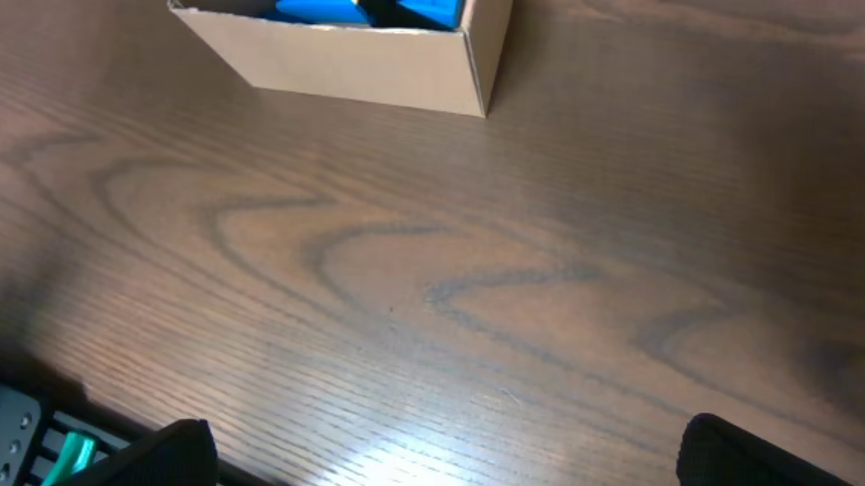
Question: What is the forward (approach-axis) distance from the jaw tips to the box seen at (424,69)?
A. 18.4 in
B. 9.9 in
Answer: B. 9.9 in

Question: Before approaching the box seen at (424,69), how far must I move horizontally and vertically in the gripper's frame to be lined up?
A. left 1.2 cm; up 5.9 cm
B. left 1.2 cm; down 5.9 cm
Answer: A. left 1.2 cm; up 5.9 cm

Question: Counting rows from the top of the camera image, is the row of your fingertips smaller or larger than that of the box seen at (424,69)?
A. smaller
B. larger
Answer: B. larger

